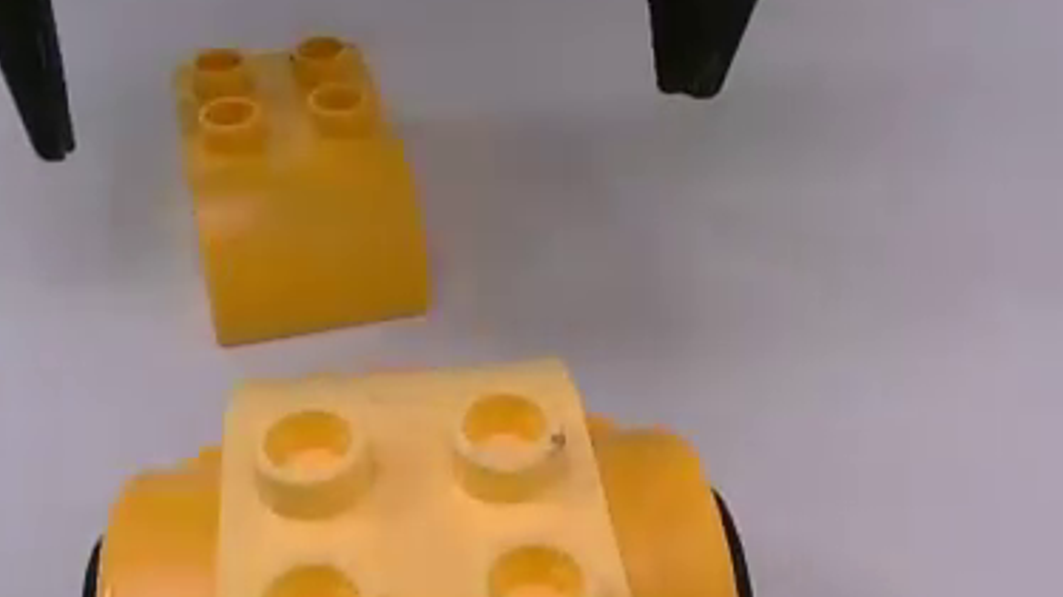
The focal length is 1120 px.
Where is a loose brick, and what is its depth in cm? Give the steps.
Position in the image: (308, 243)
Opposite edges: (193, 204), (406, 167)
Apparent size = √((406 - 193)² + (204 - 167)²) = 216 px
Physical size ≈ 3.1 cm
Depth = focal length · physical size / apparent size = 1120 · 3.1 / 216 = 16.1 cm
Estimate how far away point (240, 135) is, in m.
0.156
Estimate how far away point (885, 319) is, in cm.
16.5
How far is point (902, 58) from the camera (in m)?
0.219
